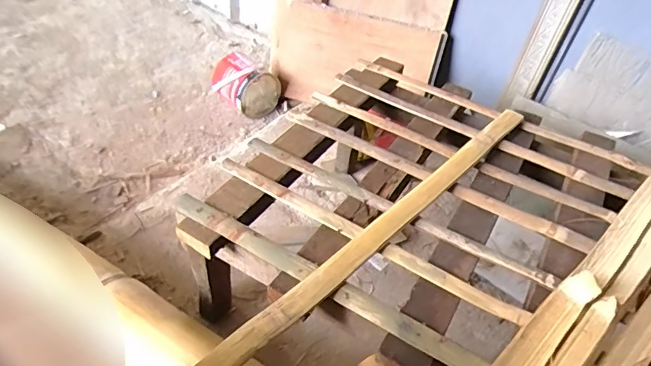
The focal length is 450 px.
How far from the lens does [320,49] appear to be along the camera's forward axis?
139.5 cm

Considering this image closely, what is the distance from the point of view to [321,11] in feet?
4.425

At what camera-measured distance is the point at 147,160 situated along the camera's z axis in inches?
48.44

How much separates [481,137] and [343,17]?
27.83 inches

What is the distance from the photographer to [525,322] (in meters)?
0.556

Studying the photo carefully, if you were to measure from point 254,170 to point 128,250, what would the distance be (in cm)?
41.1

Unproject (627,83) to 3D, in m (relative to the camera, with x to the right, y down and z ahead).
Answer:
(0.710, -0.232, 1.048)

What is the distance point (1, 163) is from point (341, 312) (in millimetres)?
1059

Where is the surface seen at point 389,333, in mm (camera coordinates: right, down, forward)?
(78, 182, 539)

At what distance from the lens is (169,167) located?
1.218 m

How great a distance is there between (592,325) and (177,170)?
1.006 metres

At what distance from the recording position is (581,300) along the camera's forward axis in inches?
22.15

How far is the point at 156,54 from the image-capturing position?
1686 millimetres

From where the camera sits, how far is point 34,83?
1.421 metres

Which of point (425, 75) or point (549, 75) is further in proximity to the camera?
point (425, 75)

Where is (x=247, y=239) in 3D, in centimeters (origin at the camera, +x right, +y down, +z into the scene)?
(-11.1, 8.1, 63.7)

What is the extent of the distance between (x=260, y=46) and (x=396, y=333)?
57.81 inches

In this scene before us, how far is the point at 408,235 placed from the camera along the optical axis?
107.3 centimetres

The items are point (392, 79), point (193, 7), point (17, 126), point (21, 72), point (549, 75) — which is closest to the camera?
point (392, 79)

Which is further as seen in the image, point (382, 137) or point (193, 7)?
point (193, 7)

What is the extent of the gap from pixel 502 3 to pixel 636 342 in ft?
3.039

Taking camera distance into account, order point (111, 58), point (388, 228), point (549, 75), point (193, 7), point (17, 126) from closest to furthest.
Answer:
point (388, 228) < point (549, 75) < point (17, 126) < point (111, 58) < point (193, 7)

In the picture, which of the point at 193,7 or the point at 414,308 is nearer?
the point at 414,308
